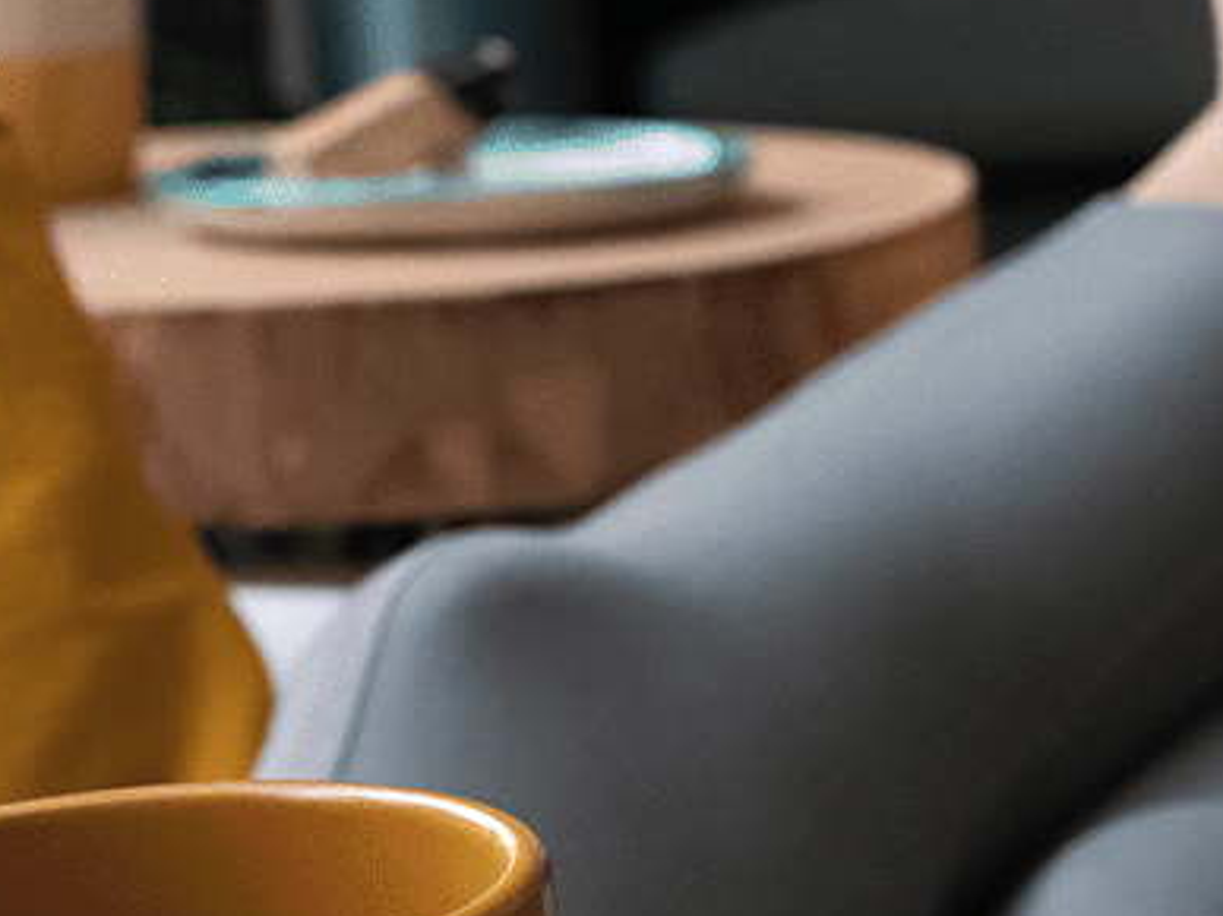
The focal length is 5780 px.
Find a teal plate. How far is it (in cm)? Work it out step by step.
Position in the image: (472, 194)
Edge pixels: (156, 213), (750, 168)
Size in the image = sqrt((750 - 156)^2 + (213 - 168)^2) = 596 px
Real size ≈ 22.7 cm
Distance = focal length * real size / size in the image = 5780 * 22.7 / 596 = 220.1 cm
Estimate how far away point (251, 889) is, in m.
1.196
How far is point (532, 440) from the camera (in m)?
2.108
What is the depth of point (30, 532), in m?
1.598
